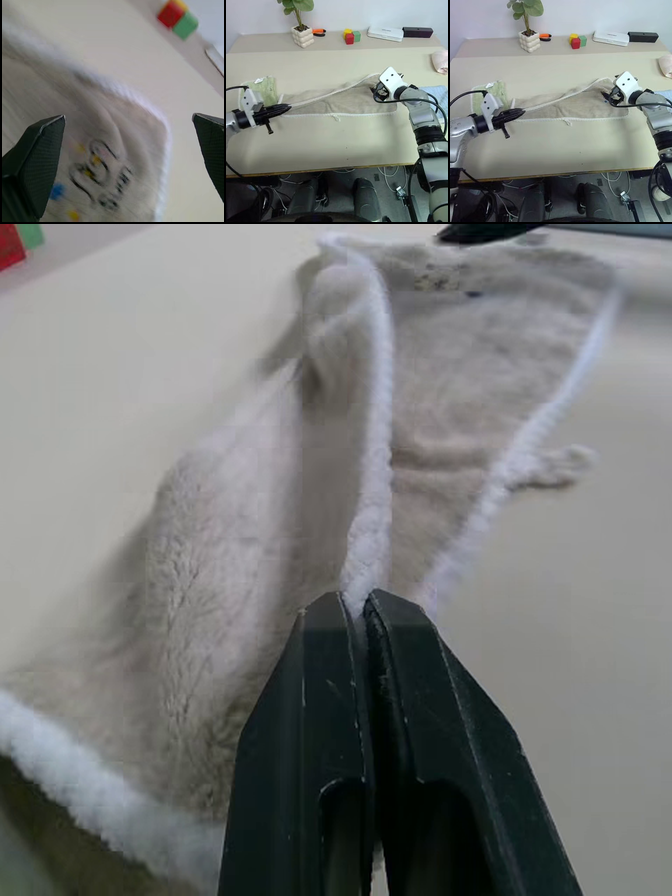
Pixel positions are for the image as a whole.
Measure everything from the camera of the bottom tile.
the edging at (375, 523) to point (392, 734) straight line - 0.056 m.
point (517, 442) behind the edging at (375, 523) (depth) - 0.120 m.
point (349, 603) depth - 0.093 m.
